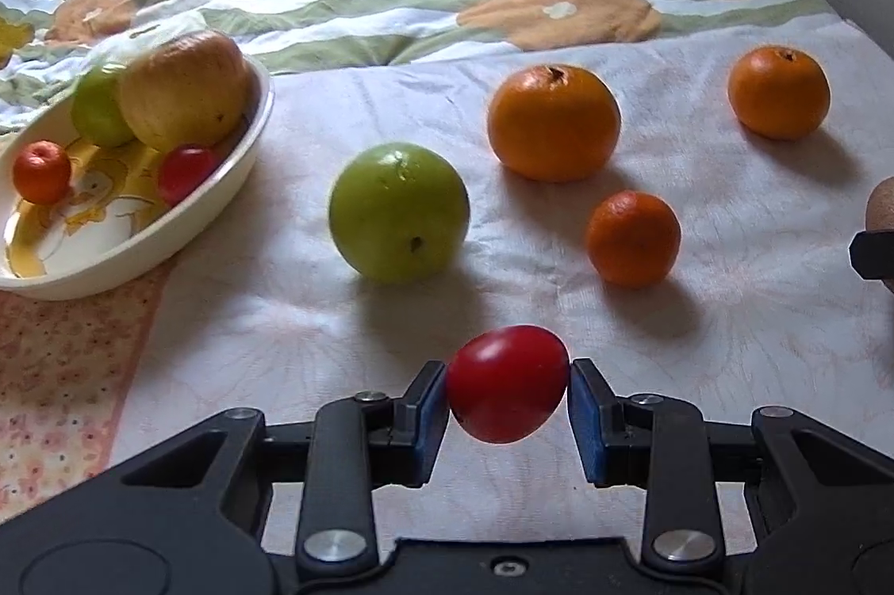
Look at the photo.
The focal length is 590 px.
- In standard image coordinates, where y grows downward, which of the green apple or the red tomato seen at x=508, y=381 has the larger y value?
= the red tomato
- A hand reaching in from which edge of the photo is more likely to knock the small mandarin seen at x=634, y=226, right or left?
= right
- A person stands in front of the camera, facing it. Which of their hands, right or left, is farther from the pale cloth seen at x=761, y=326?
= right
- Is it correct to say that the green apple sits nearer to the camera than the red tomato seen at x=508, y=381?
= no
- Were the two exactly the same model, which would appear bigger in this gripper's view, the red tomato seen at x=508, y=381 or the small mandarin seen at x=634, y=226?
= the red tomato
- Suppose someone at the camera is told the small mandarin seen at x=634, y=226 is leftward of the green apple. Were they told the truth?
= no
